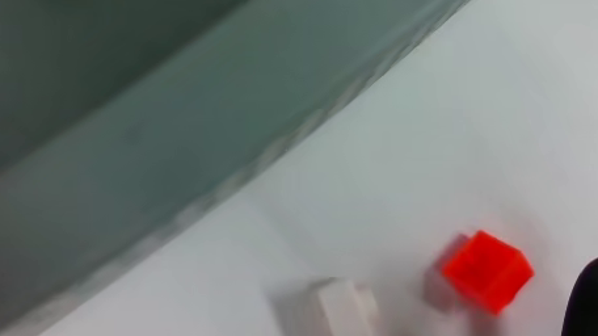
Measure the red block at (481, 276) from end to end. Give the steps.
Physical span ≈ 1.7 cm
Endpoints: (466, 297), (508, 244)
Span in the image = √((508 − 466)² + (297 − 244)²) = 68 px
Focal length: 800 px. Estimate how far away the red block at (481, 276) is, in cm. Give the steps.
Distance from the camera = focal length × physical span / span in the image = 800 × 1.7 / 68 = 20.0 cm
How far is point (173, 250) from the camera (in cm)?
21.6
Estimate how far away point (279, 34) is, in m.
0.066
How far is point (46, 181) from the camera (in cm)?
6.3
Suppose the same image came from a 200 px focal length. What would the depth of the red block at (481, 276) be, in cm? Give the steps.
Distance from the camera = focal length × physical span / span in the image = 200 × 1.7 / 68 = 5.0 cm
